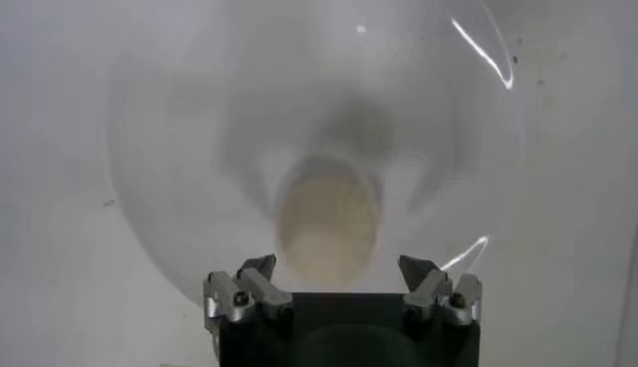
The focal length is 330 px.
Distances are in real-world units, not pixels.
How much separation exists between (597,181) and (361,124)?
0.231m

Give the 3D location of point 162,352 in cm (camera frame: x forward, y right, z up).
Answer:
(26.3, -13.0, -13.6)

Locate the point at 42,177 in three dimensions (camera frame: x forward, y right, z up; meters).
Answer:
(0.245, -0.212, 0.006)

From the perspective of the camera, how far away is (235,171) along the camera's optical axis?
255 mm

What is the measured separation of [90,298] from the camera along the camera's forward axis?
25.4cm

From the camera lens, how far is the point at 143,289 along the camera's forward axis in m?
0.258

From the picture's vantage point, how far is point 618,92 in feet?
0.968

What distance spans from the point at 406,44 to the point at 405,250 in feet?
0.556

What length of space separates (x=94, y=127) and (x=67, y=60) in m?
0.052

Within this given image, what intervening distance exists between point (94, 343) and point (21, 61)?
220 mm

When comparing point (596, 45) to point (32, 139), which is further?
point (596, 45)

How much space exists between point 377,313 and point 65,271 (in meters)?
0.246

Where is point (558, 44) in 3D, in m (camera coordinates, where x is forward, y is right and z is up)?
(0.285, 0.208, 0.124)

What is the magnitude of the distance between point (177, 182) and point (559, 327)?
367mm

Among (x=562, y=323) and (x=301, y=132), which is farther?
(x=562, y=323)

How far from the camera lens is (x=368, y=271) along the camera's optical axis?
27.0cm

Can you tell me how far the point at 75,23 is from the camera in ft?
0.789

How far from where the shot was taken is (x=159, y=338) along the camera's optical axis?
0.262m

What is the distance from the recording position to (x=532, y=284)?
0.986ft

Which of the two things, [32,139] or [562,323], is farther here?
[562,323]

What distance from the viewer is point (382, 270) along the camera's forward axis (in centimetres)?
27.2
